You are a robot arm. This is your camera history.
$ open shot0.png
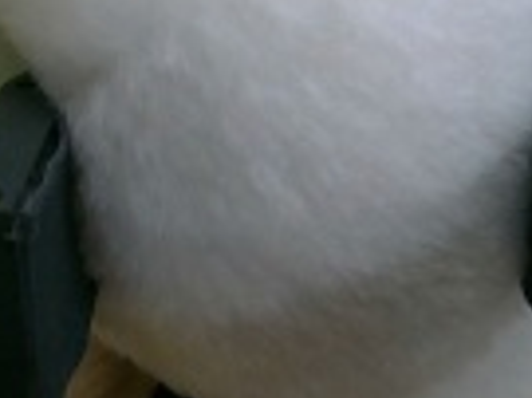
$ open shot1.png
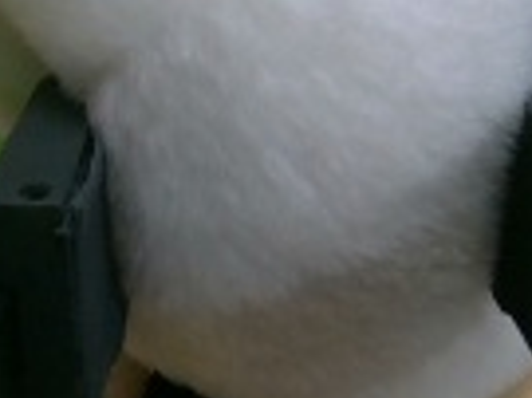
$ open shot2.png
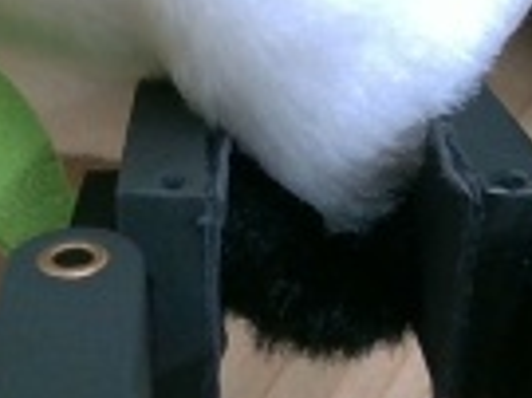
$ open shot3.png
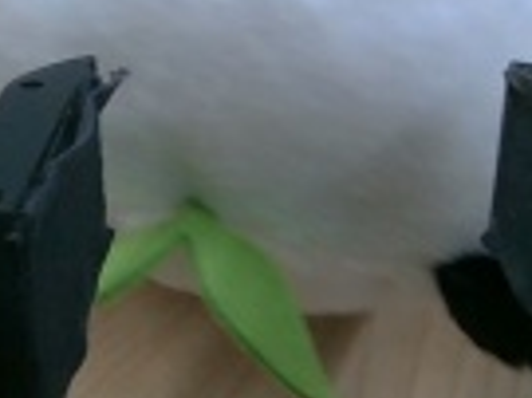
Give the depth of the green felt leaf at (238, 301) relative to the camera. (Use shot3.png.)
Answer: 152 mm.
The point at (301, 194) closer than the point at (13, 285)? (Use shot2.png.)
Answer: No.
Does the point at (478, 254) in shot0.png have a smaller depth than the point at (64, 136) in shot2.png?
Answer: Yes.
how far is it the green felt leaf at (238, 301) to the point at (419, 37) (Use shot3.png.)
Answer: 55 mm.
